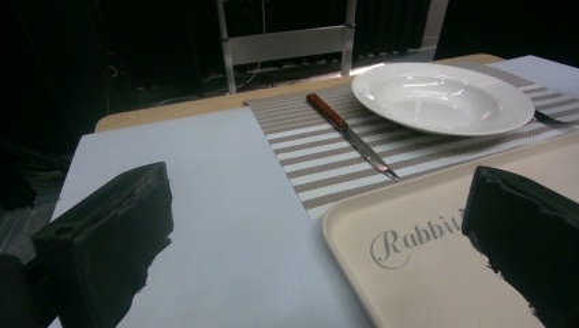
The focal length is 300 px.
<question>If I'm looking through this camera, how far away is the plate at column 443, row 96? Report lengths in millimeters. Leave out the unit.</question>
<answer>425</answer>
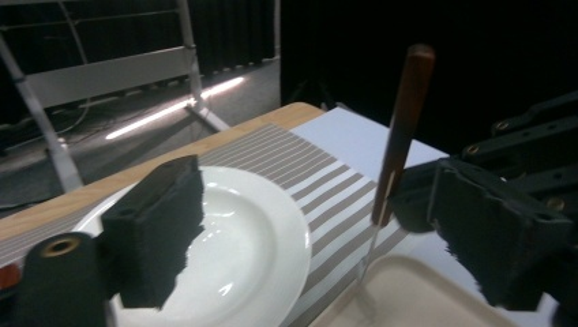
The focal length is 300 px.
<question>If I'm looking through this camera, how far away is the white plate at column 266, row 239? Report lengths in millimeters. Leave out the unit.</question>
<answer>283</answer>
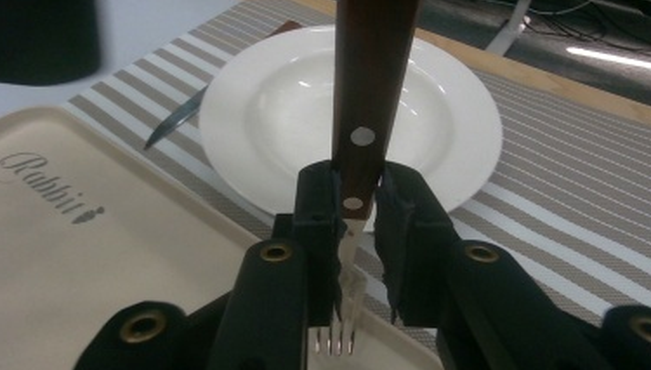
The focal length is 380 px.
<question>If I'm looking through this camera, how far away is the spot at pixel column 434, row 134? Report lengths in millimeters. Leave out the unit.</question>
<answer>280</answer>
